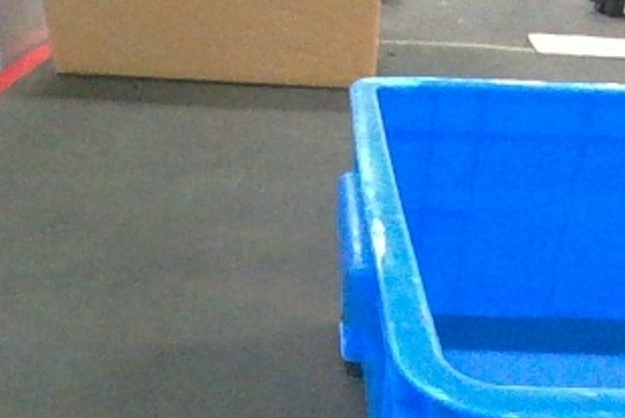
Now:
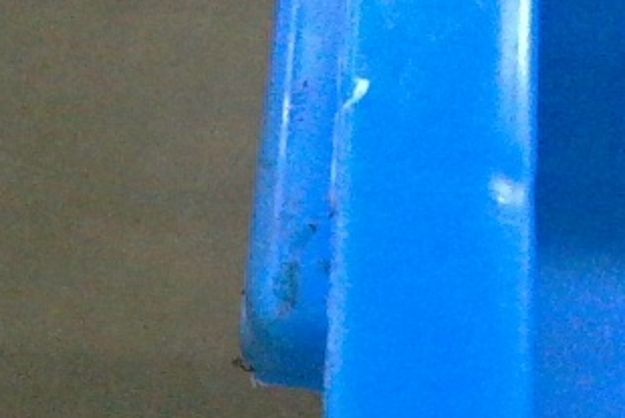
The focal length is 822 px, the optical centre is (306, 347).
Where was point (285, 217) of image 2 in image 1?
moved
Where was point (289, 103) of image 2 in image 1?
moved
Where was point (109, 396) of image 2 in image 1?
[194, 359]
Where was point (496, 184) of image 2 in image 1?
moved
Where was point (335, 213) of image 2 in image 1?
moved
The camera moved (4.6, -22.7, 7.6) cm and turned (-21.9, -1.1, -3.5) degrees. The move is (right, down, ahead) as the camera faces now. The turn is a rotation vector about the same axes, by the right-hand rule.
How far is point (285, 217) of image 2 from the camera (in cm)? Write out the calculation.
Same point in image 1: it moved, so can't triangulate
Depth ≈ 8.4 cm
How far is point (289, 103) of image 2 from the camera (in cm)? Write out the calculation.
Same point in image 1: it moved, so can't triangulate
Depth ≈ 8.6 cm
